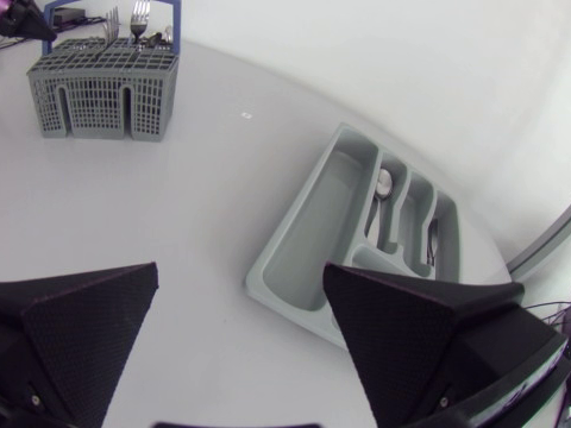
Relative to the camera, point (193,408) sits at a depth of 18.5 centimetres.
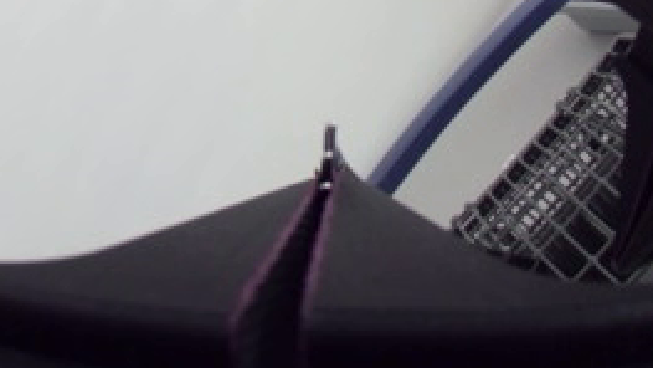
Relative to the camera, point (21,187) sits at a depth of 72.7 centimetres.
